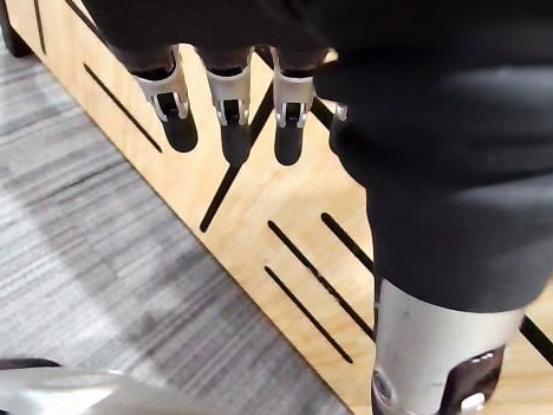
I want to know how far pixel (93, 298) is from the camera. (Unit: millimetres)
577
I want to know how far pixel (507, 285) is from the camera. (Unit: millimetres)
67
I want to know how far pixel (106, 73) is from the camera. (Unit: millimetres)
551
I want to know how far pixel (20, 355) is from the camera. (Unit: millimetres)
501
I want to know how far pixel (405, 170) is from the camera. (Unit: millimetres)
62
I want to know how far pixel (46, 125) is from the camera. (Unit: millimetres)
697
